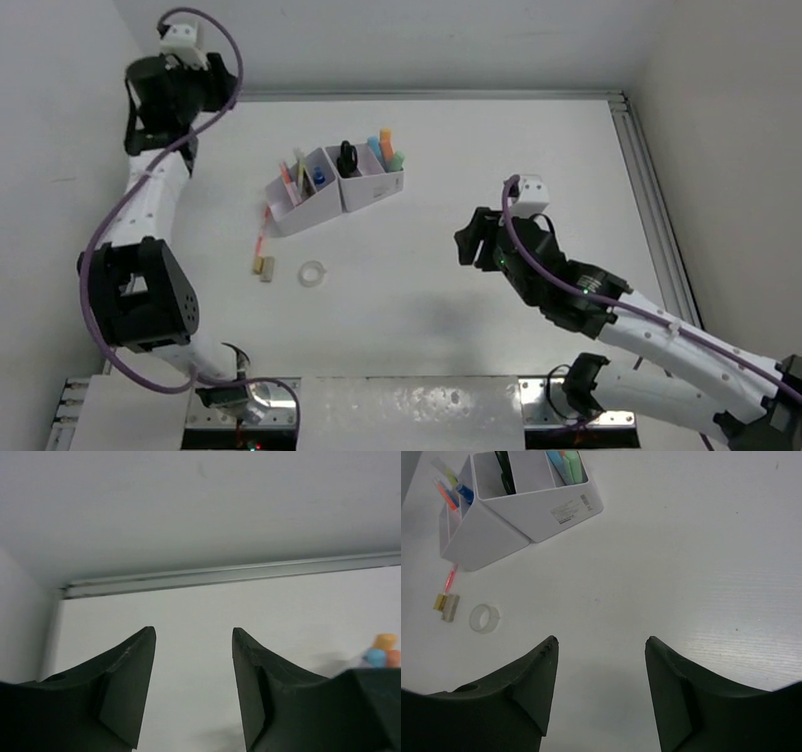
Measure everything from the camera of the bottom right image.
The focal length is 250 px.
(1) The gripper tips — how far from the pale lilac-white plastic desk organiser at (526, 514)?
Solution: 0.304 metres
(2) In which lateral direction, left or right, does the small dark-printed label at (565, 509) sit relative to the gripper?
Solution: Left
(3) How far is it, along the gripper's heading, from the fingertips to the small dark-printed label at (565, 509)?
Solution: 0.294 metres
(4) Give the horizontal offset in the image from the fingertips to the blue-capped bottle at (464, 494).
Solution: 0.206 metres to the left
(5) Range to the blue-capped bottle at (464, 494)?
Solution: 0.364 metres
